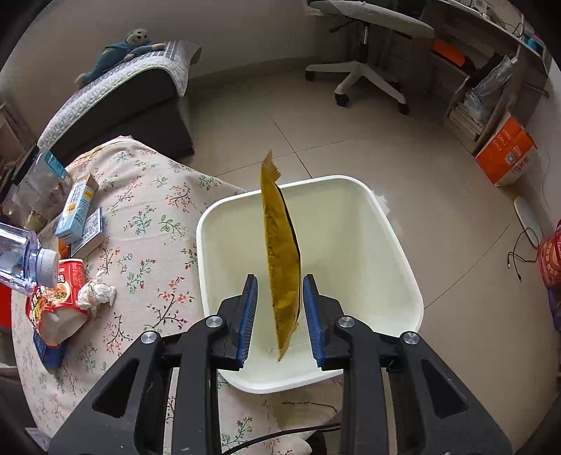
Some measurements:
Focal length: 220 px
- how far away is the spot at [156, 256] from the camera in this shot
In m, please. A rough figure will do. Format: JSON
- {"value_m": 0.23}
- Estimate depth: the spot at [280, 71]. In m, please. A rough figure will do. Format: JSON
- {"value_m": 1.05}
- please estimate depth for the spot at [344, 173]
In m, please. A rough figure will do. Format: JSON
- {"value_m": 0.63}
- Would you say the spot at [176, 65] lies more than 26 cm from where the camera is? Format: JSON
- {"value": true}
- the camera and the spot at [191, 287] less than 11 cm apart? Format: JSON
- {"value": false}
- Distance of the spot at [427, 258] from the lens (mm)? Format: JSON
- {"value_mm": 483}
